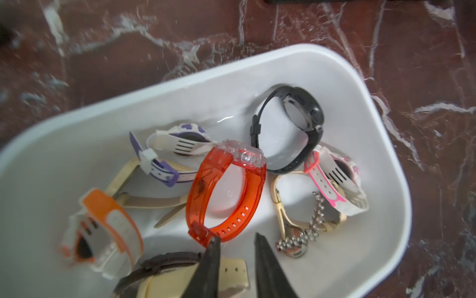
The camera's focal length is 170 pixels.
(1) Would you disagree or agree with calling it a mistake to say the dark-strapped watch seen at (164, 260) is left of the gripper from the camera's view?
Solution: Disagree.
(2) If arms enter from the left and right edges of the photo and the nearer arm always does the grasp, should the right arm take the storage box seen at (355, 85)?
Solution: Yes.
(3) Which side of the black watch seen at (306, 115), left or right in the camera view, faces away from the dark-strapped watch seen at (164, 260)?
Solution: Right.
